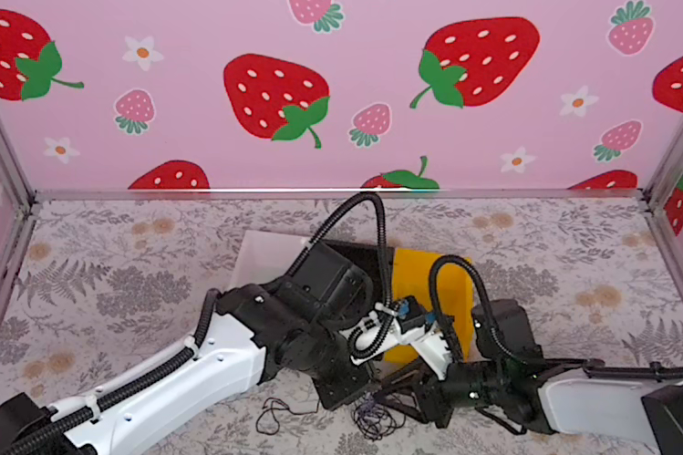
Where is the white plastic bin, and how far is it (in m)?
(262, 255), 1.094 m
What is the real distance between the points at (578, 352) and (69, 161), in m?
0.928
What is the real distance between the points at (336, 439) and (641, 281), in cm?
59.3
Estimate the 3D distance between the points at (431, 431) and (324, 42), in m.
0.608
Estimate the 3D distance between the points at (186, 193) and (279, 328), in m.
0.728
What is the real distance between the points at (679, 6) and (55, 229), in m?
1.075
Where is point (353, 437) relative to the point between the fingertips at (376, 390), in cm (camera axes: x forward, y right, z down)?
3.0, -2.9, 7.1
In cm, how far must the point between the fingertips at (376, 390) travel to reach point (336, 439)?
9.6
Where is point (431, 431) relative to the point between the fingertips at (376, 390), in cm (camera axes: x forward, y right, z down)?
3.7, 8.3, 6.5
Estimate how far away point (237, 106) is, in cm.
114.3
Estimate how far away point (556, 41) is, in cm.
104.8
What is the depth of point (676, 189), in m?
1.228
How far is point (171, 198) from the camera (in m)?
1.243
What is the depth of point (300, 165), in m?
1.221
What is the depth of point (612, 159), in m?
1.223
